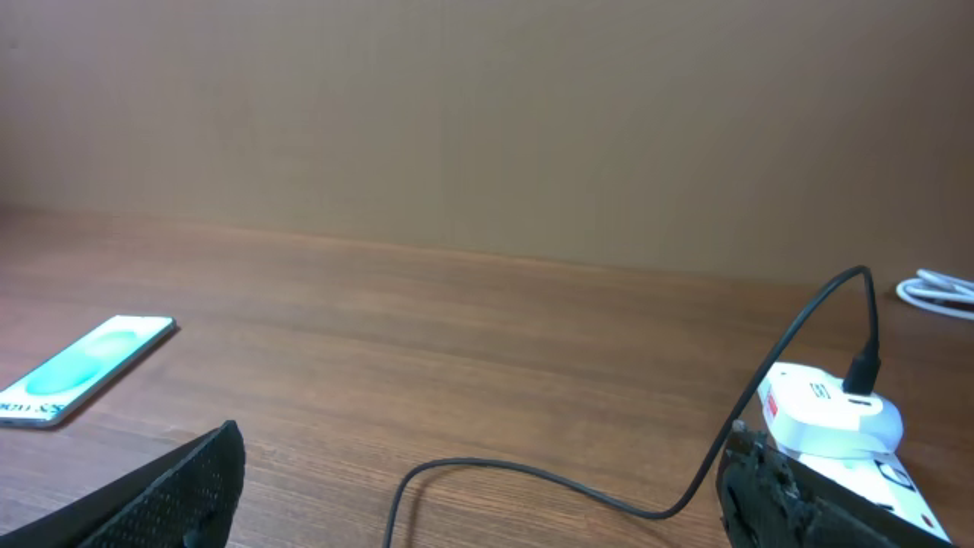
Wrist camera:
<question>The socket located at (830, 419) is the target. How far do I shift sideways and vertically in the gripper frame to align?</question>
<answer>20.8 cm right and 13.1 cm down</answer>
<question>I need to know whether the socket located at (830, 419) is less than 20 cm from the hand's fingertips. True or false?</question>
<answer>False</answer>
